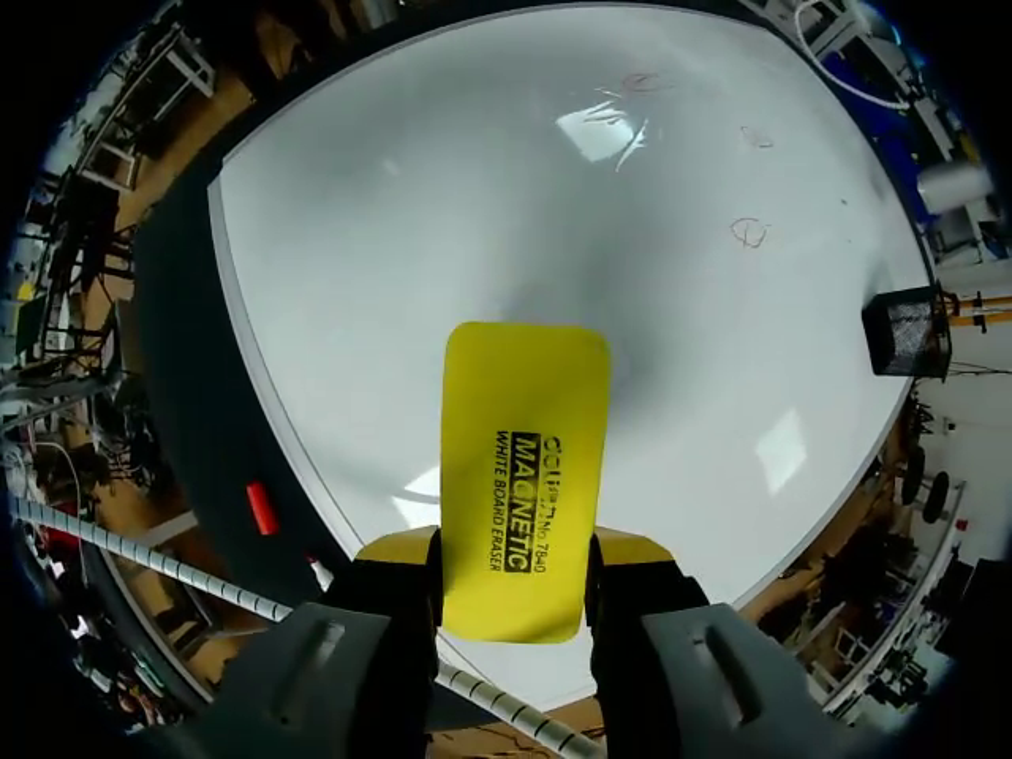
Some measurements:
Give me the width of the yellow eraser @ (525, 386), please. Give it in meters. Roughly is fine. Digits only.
0.04
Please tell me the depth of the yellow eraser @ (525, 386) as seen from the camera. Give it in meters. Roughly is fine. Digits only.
0.09
